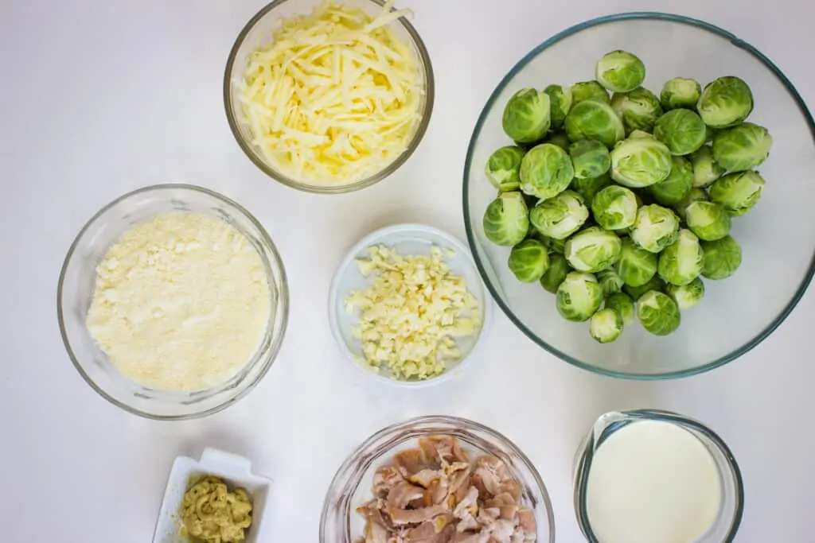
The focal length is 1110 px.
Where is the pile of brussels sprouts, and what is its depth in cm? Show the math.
Location: (625, 192)
Edge pixels: (512, 270), (752, 104)
Size in the image = √((752 - 512)² + (270 - 104)²) = 292 px
Physical size ≈ 15.4 cm
Distance = focal length × physical size / size in the image = 1110 × 15.4 / 292 = 58.5 cm
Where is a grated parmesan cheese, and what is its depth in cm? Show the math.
Location: (179, 301)
Edge pixels: (109, 360), (251, 244)
Size in the image = √((251 - 109)² + (360 - 244)²) = 183 px
Physical size ≈ 10.6 cm
Distance = focal length × physical size / size in the image = 1110 × 10.6 / 183 = 64.3 cm
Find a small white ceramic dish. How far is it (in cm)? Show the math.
Location: (405, 246)
Edge pixels: (330, 321), (475, 268)
Size in the image = √((475 - 330)² + (321 - 268)²) = 154 px
Physical size ≈ 9.3 cm
Distance = focal length × physical size / size in the image = 1110 × 9.3 / 154 = 67.0 cm
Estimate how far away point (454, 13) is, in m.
0.66
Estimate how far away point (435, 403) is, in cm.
66.6
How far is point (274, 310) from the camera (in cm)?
65.3
